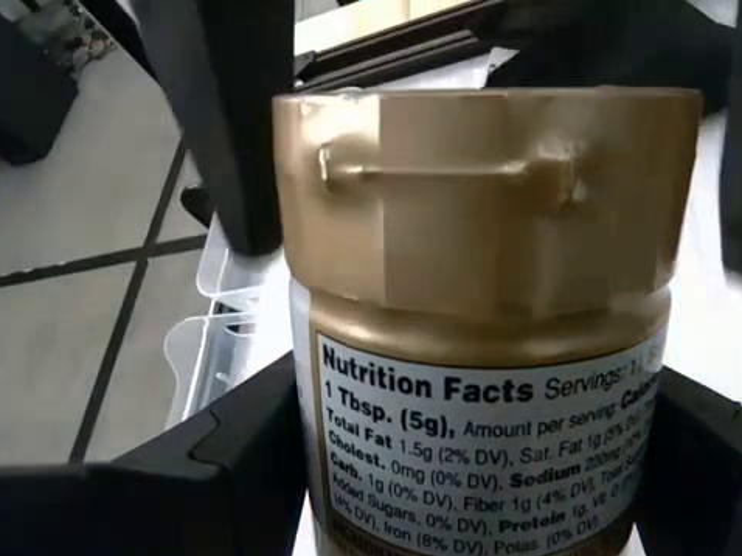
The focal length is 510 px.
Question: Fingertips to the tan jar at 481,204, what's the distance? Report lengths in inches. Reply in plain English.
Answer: Straight-line range from the fingertips to the tan jar at 481,204: 2.4in.

